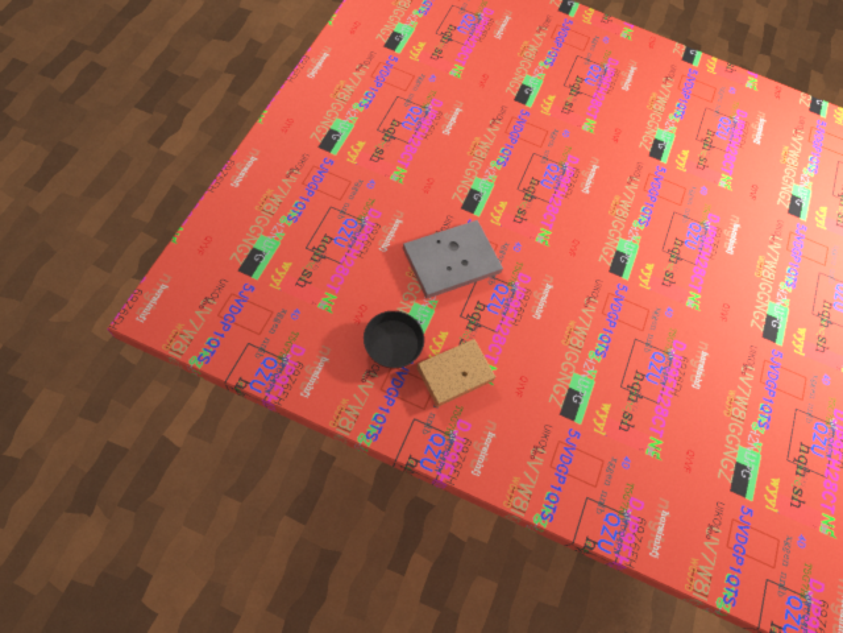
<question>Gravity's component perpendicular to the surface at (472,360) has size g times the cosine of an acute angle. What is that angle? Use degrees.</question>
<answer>0</answer>
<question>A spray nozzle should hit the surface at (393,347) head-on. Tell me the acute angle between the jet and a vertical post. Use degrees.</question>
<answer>0</answer>
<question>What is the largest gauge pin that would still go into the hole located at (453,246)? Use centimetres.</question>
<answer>1.3</answer>
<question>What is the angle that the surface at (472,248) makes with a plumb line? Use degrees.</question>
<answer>90</answer>
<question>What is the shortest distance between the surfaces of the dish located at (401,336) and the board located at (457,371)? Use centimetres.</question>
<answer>0.5</answer>
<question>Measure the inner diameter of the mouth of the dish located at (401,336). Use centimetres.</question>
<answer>6.5</answer>
